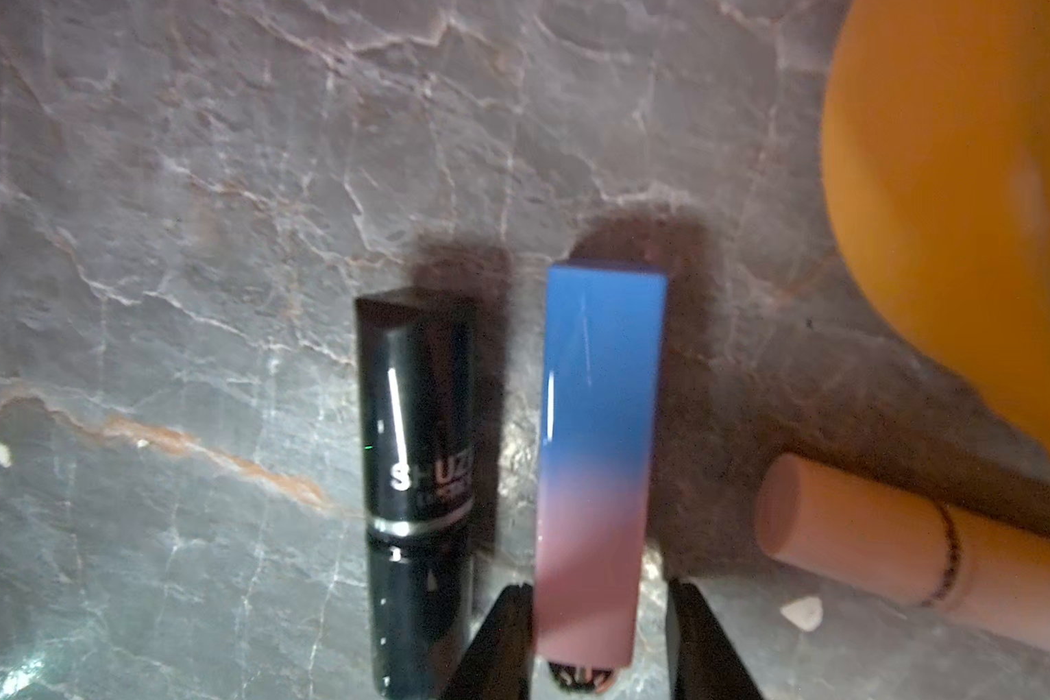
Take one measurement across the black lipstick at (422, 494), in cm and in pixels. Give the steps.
Real size ≈ 1.9 cm
Endpoints: (364, 498), (472, 492)
Apparent size = √((472 - 364)² + (498 - 492)²) = 108 px
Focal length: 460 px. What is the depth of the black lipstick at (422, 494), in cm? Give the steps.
Distance = focal length · real size / apparent size = 460 · 1.9 / 108 = 8.1 cm
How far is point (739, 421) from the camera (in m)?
0.095
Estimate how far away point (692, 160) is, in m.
0.084
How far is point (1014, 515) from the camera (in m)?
0.095
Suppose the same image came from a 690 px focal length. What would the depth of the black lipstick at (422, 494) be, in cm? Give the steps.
Distance = focal length · real size / apparent size = 690 · 1.9 / 108 = 12.1 cm
